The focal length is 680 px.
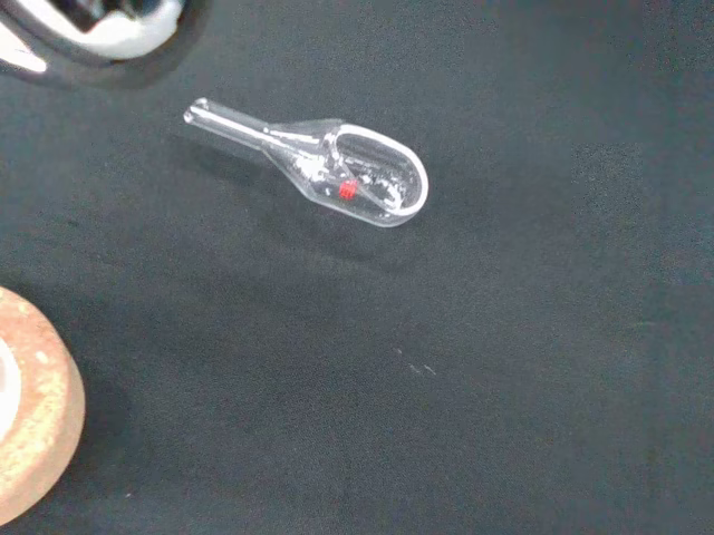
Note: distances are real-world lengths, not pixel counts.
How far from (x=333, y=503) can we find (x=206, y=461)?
4.7 cm

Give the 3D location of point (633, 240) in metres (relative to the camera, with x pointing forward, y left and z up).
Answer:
(0.321, -0.128, 0.013)

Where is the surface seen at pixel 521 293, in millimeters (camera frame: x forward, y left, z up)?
(297, -70, -11)

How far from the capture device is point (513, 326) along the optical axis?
290mm

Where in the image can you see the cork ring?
[28, 429]

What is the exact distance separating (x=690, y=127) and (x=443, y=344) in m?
0.19

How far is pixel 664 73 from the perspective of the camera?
371mm

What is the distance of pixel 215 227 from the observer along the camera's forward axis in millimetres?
282

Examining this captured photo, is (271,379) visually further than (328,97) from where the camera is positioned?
No

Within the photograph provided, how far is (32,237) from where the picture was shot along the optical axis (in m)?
0.27

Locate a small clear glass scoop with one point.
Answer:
[335, 176]

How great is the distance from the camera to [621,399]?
0.937ft

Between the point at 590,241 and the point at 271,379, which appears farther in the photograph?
the point at 590,241

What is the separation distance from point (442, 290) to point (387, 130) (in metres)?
0.08

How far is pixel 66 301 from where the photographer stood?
258 millimetres

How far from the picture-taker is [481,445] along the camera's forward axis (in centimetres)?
26.5

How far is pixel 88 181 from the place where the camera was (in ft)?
0.92

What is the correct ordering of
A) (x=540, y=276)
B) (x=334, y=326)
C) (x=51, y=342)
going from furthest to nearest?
(x=540, y=276)
(x=334, y=326)
(x=51, y=342)

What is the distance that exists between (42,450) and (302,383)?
0.09 meters
